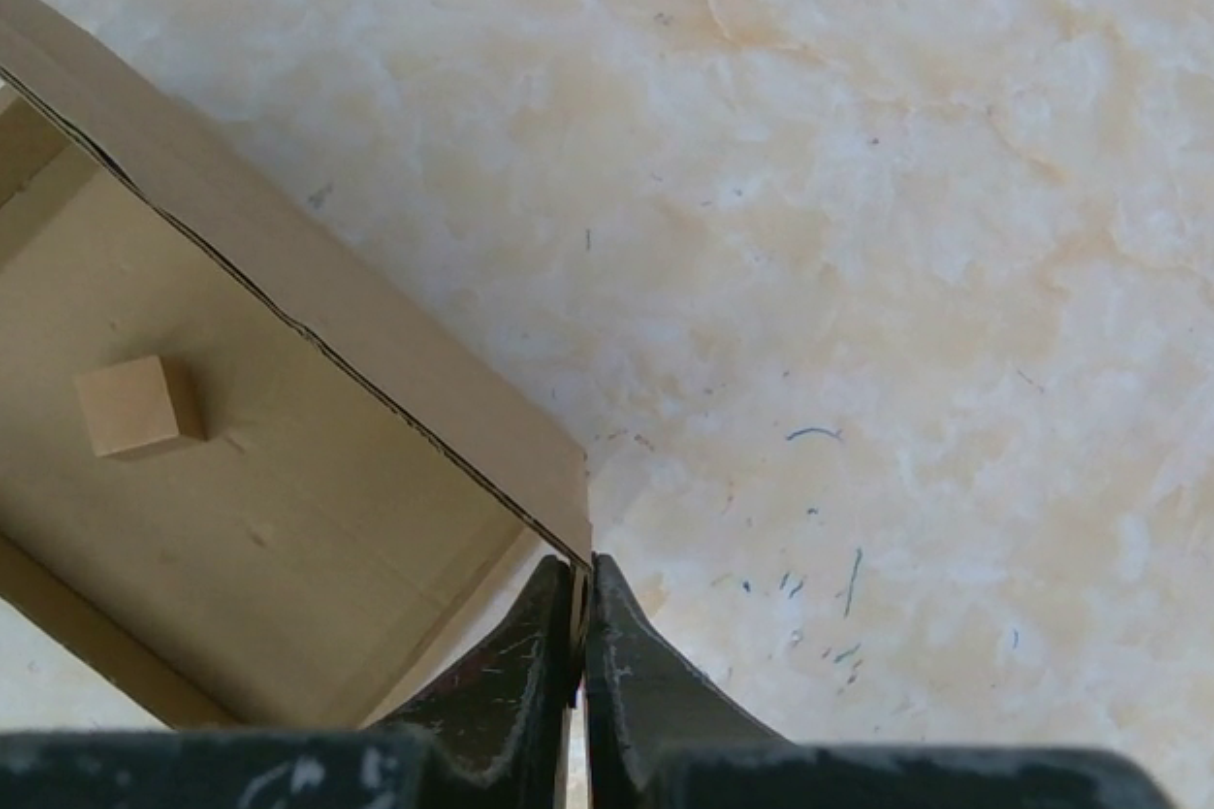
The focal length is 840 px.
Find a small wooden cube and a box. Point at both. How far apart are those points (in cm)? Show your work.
Small wooden cube: at (140, 412), depth ≈ 25.1 cm
Box: at (249, 565), depth ≈ 27.3 cm
Offset in the image plane ≈ 5.4 cm
Depth offset = 27.3 − 25.1 = 2.2 cm
Distance = √(offset in the image plane² + depth offset²) = √(5.4² + 2.2²) = 5.8 cm
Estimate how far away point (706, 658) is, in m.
0.293
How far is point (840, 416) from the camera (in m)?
0.299
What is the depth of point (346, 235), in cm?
28.0
